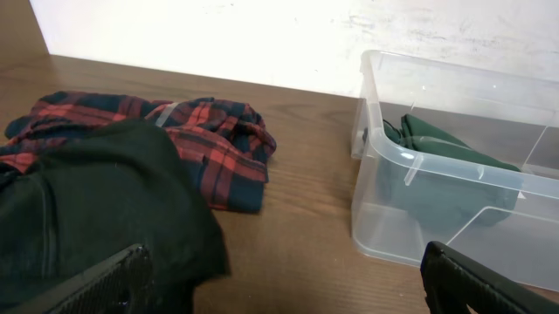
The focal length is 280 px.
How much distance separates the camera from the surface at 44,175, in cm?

23.4 centimeters.

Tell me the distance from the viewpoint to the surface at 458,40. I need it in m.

0.528 meters.

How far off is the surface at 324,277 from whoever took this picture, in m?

0.263 meters.

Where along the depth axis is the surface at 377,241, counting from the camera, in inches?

10.7 inches.

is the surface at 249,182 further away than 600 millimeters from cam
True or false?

False.

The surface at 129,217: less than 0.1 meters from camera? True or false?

False.

